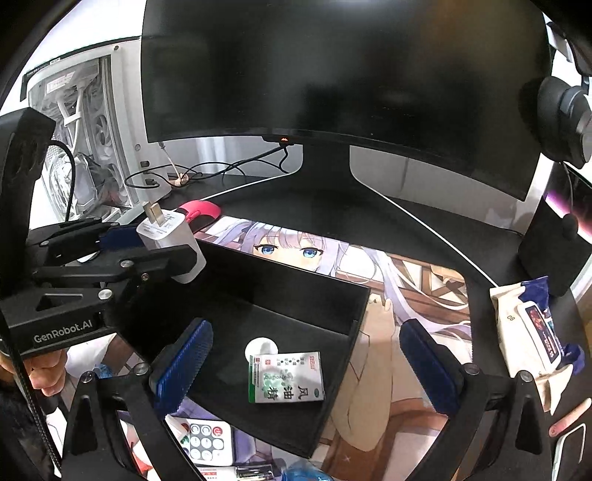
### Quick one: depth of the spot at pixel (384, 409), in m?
0.15m

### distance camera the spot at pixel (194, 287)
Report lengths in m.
0.22m

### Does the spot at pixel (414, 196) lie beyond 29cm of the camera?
Yes

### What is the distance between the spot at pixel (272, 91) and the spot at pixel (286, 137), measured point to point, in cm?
6cm

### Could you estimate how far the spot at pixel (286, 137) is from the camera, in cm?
24cm

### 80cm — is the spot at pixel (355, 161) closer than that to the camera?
Yes

